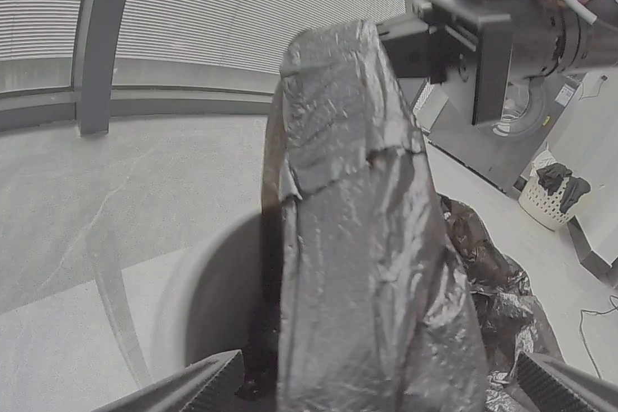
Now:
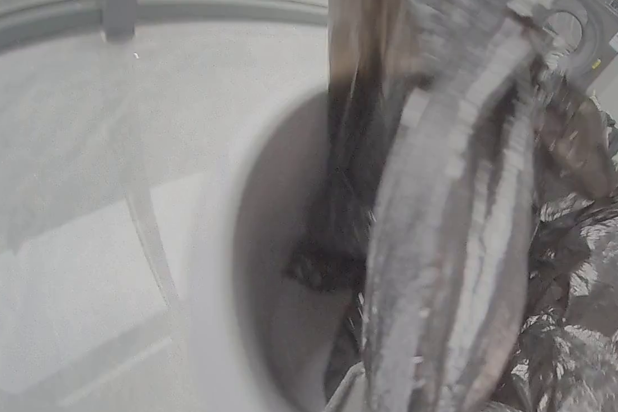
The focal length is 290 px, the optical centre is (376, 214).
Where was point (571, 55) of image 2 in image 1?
[522, 115]
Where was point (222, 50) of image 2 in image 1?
[194, 148]
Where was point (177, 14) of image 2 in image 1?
[150, 109]
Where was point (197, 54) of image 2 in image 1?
[171, 153]
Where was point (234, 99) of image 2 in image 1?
[210, 200]
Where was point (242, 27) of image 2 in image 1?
[213, 122]
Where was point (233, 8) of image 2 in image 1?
[203, 103]
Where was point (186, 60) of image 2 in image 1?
[160, 159]
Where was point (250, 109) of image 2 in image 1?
[225, 210]
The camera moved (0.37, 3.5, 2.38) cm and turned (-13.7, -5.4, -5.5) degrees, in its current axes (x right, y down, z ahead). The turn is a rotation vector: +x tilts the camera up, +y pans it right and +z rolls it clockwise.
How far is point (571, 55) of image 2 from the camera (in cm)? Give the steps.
In image 1: (522, 115)
Lens distortion: too large to triangulate
Depth by eye ≈ 113.9 cm
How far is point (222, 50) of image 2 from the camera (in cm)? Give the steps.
In image 1: (194, 148)
Lens distortion: too large to triangulate
Depth by eye ≈ 54.4 cm
